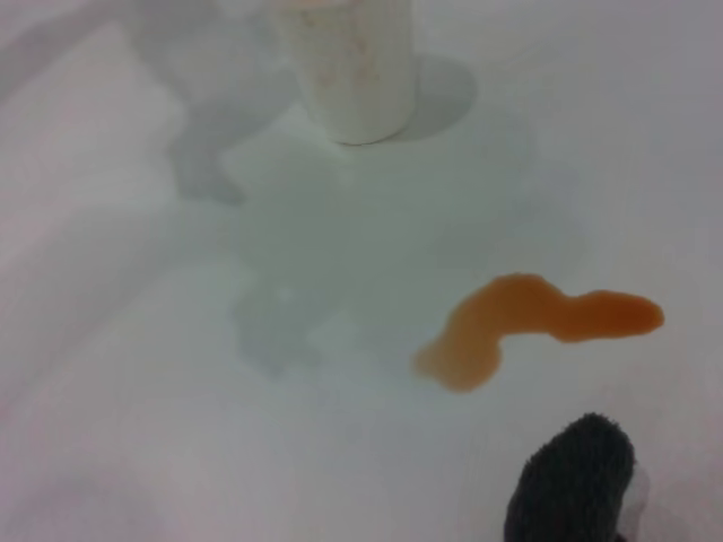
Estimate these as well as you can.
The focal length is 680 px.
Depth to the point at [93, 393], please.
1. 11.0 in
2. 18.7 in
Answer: 1. 11.0 in
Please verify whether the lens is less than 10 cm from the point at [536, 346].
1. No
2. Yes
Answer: 1. No
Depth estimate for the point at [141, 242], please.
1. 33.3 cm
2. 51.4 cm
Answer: 1. 33.3 cm
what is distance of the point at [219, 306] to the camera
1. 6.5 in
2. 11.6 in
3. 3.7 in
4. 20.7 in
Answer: 2. 11.6 in
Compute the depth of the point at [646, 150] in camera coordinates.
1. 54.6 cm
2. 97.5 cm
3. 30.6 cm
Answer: 3. 30.6 cm
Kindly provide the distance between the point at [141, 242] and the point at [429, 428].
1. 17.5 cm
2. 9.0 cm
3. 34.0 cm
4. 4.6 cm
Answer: 1. 17.5 cm
